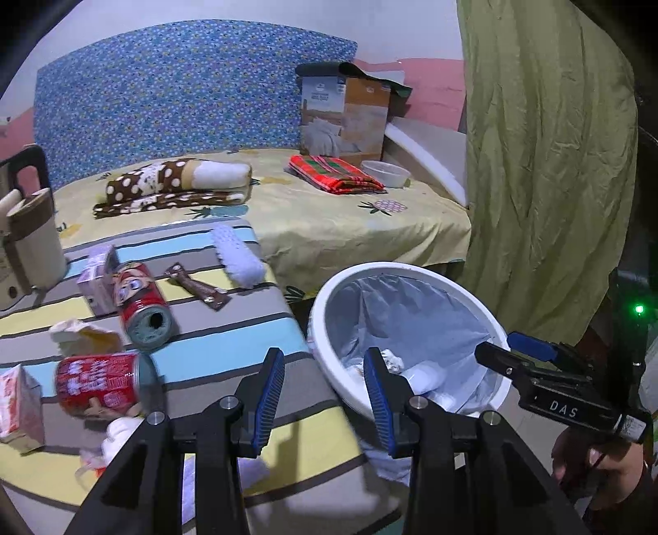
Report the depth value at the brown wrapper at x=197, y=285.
25.2 centimetres
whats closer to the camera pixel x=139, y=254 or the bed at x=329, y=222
pixel x=139, y=254
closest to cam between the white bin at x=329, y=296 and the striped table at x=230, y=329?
the striped table
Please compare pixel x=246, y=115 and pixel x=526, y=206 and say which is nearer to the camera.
pixel x=526, y=206
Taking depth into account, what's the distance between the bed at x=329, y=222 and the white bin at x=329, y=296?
38.7 centimetres
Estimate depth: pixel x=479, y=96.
62.8 centimetres
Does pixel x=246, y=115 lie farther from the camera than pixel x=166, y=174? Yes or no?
yes
